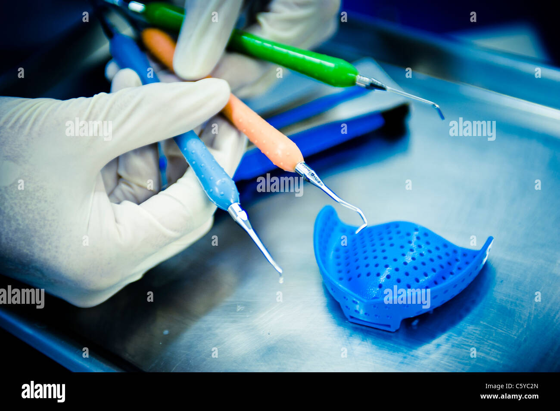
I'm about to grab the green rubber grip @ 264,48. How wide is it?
0.009 metres
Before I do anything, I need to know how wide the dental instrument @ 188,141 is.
0.009 metres
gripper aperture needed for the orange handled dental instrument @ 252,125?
0.010 metres
